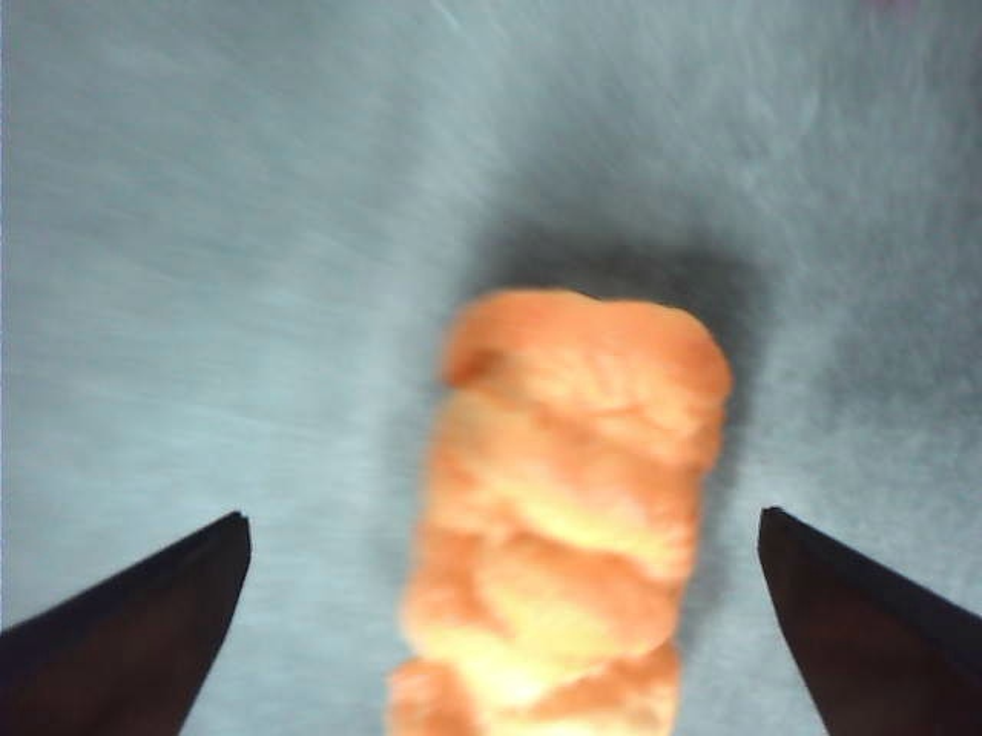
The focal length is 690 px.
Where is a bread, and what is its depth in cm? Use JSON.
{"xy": [560, 514], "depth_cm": 12.3}
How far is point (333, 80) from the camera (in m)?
0.170
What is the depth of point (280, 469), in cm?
18.5
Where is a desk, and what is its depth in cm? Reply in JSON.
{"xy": [186, 230], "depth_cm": 18.4}
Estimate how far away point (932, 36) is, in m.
0.138
